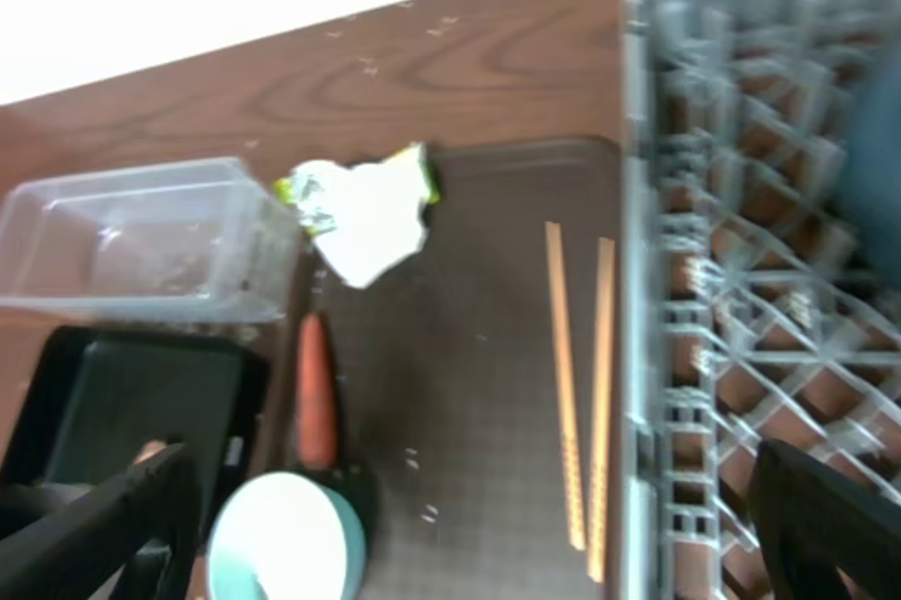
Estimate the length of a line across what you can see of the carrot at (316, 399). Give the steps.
Physical size ~ 13.2 cm
Edge pixels: (316, 314), (316, 470)
Size in the image = 470 - 314 = 156 px
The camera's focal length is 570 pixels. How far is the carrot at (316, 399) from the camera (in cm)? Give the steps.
Depth = focal length * physical size / size in the image = 570 * 13.2 / 156 = 48.2 cm
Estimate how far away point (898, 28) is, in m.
0.390
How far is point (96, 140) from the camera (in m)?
0.734
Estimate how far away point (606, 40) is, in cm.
50.2
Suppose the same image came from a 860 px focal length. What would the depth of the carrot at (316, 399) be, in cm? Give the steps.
Depth = focal length * physical size / size in the image = 860 * 13.2 / 156 = 72.8 cm
